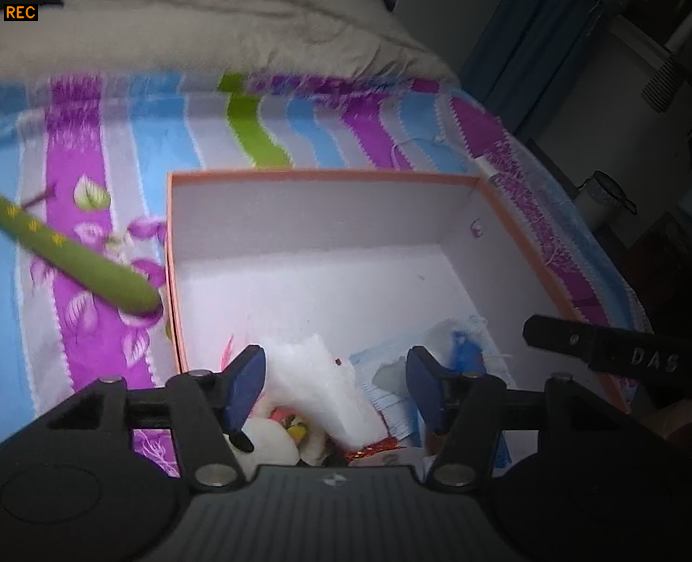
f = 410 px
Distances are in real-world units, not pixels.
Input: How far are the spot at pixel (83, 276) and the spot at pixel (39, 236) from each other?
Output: 71 millimeters.
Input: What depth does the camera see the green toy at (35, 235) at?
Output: 317 millimeters.
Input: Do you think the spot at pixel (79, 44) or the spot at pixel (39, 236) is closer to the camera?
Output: The spot at pixel (39, 236).
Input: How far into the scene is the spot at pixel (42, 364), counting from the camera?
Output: 275 millimeters.
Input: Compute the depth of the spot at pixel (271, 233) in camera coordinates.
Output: 399 millimeters.
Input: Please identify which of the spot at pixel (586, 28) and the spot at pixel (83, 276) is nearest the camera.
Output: The spot at pixel (83, 276).
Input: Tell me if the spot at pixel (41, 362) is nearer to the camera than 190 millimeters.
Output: Nope.
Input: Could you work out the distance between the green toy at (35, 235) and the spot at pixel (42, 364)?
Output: 134 millimeters.
